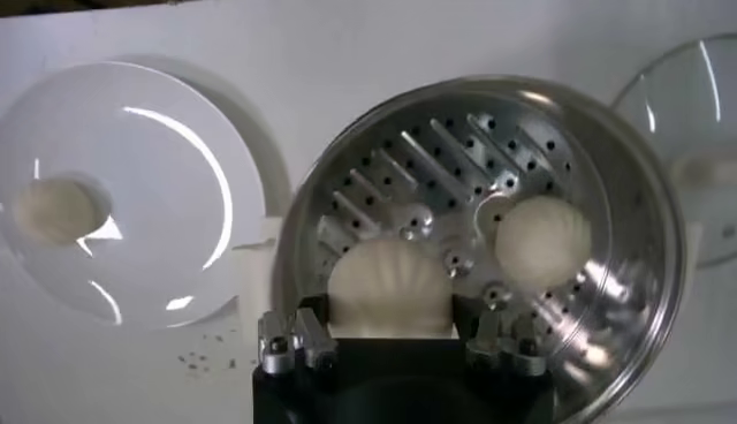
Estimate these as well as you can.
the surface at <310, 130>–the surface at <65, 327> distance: 423 mm
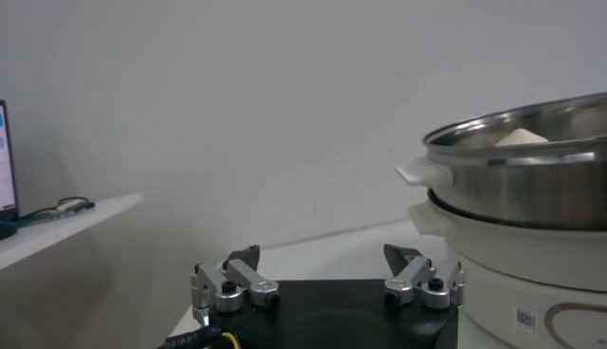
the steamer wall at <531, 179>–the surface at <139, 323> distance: 896 mm
